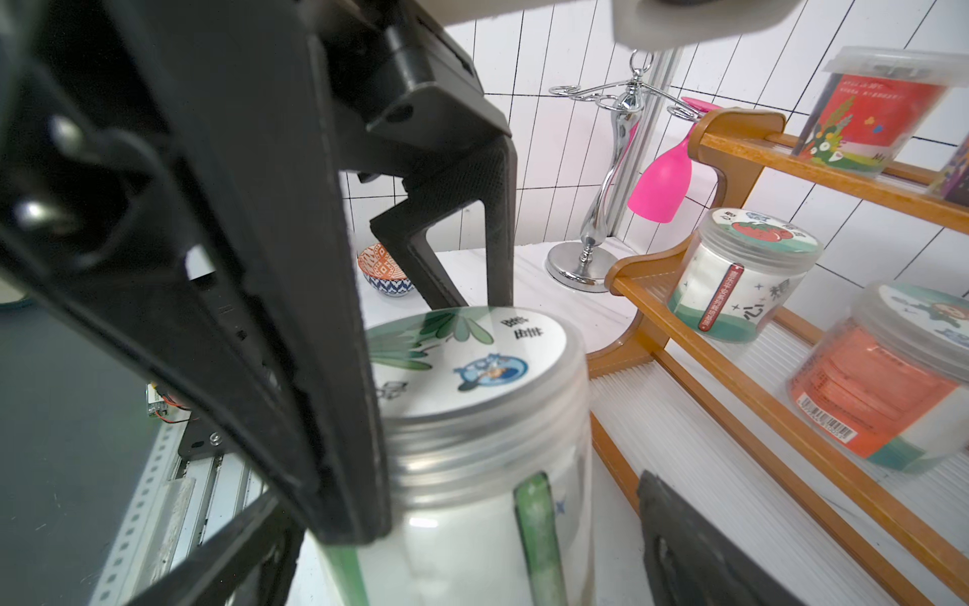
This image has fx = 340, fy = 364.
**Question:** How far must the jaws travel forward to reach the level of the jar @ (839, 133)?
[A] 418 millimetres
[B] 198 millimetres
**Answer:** B

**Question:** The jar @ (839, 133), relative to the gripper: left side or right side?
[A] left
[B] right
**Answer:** B

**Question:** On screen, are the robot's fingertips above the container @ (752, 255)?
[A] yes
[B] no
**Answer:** B

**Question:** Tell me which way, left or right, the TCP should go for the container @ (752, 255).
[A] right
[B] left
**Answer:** A

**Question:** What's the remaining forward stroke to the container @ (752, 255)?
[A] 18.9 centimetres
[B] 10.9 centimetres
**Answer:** A

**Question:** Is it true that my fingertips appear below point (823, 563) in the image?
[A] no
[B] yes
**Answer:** A

